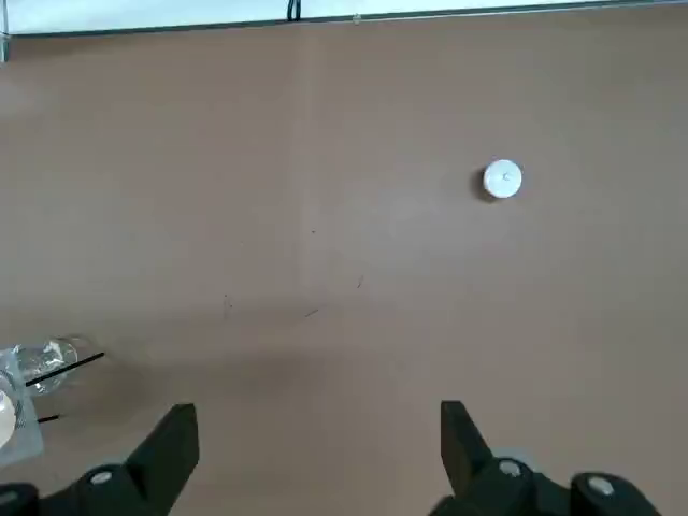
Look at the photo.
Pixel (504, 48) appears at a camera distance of fifty-nine centimetres.
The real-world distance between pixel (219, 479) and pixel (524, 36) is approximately seventy-eight centimetres.
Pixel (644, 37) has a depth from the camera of fifty-nine centimetres.
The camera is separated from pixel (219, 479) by sixty centimetres.
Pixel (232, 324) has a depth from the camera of sixty centimetres.
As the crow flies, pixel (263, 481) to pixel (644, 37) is eighty-four centimetres.
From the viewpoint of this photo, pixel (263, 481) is sixty centimetres away.
